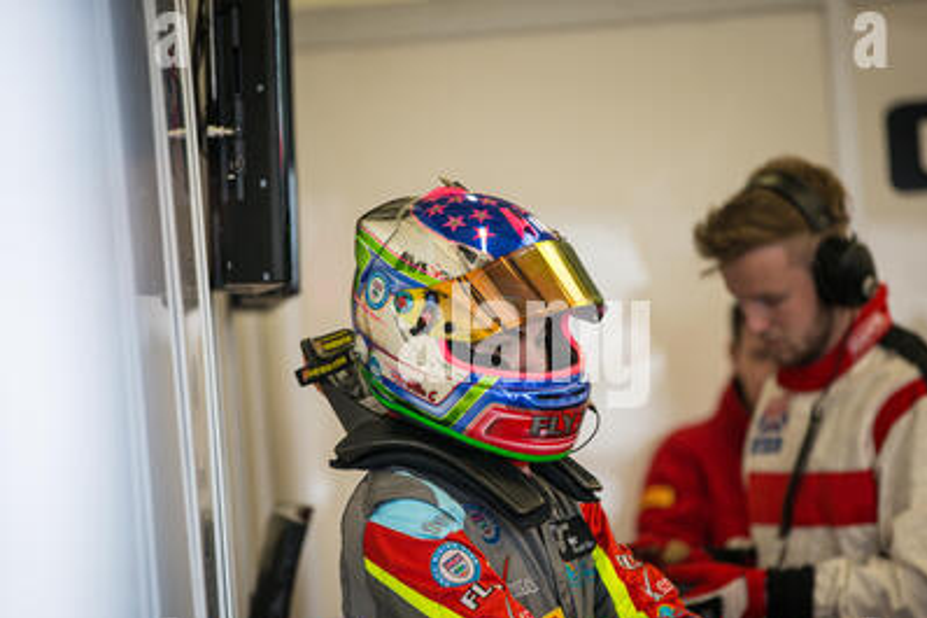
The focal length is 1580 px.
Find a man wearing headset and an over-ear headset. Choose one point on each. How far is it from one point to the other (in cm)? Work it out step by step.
Man wearing headset: pixel (853, 460), depth ~ 199.1 cm
Over-ear headset: pixel (834, 250), depth ~ 192.2 cm
Offset in the image plane ~ 26.2 cm
Depth offset = 199.1 - 192.2 = 6.9 cm
Total distance = sqrt(offset in the image plane**2 + depth offset**2) = sqrt(26.2**2 + 6.9**2) = 27.1 cm
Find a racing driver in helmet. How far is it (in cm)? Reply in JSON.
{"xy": [485, 472], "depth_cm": 143.3}
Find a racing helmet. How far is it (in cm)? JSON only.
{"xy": [473, 320], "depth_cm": 143.0}
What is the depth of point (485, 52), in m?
2.16
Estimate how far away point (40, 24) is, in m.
1.50
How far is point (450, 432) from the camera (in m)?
1.45
